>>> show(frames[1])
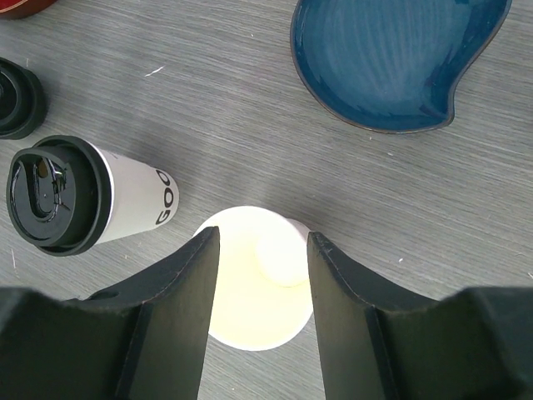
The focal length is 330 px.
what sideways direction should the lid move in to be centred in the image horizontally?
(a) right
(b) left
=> a
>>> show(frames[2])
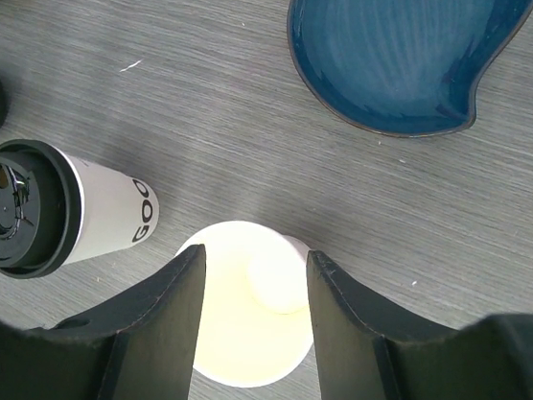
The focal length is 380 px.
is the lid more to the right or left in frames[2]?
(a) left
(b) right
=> a
